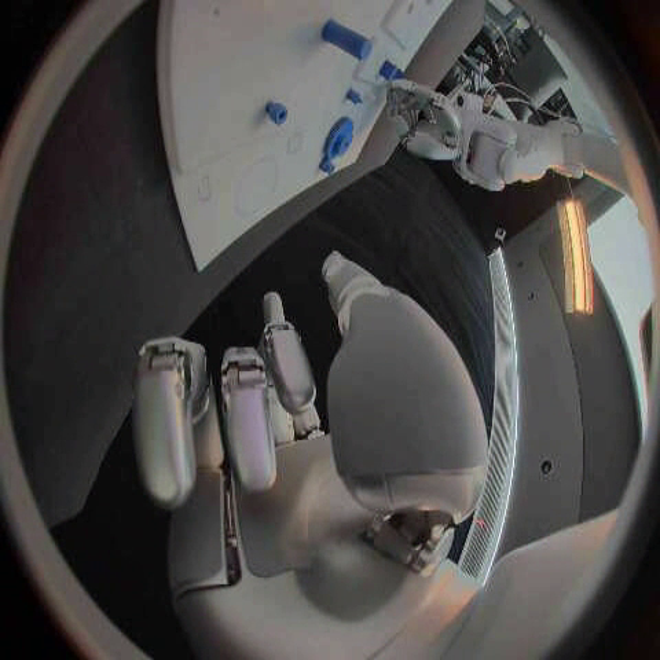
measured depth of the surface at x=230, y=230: 19.2 centimetres.
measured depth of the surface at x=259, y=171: 16.3 centimetres.
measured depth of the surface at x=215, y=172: 11.6 centimetres.
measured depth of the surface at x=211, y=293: 24.7 centimetres.
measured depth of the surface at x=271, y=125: 12.6 centimetres.
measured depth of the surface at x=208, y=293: 24.1 centimetres.
